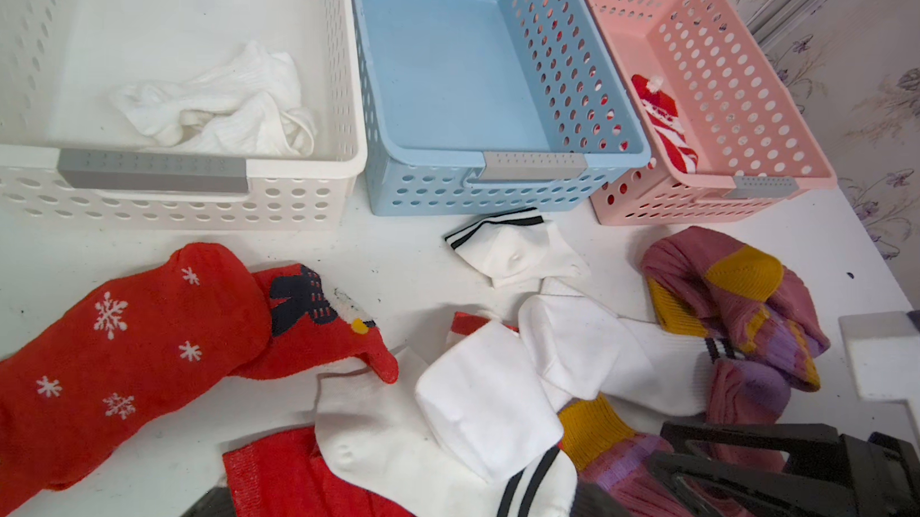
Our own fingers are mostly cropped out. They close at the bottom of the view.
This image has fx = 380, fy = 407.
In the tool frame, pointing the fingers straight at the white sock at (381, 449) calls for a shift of 1.5 cm to the left and 9.3 cm down.
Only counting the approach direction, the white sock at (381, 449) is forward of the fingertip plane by 9.9 cm.
